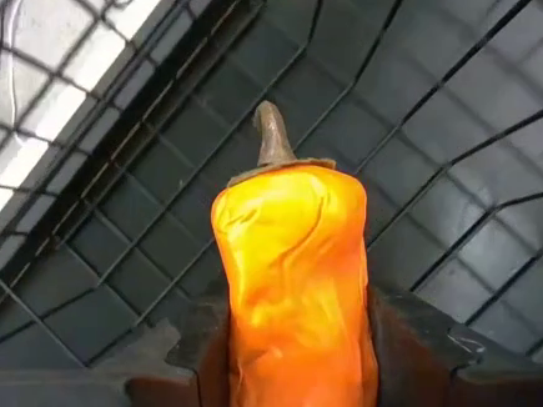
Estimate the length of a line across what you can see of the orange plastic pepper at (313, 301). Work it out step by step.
Actual size ≈ 2.9 cm
Endpoints: (232, 307), (366, 298)
Size in the image = sqrt((366 - 232)^2 + (307 - 298)^2) = 134 px
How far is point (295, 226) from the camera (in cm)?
8.0
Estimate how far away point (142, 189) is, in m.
0.20
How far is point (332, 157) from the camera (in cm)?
18.9
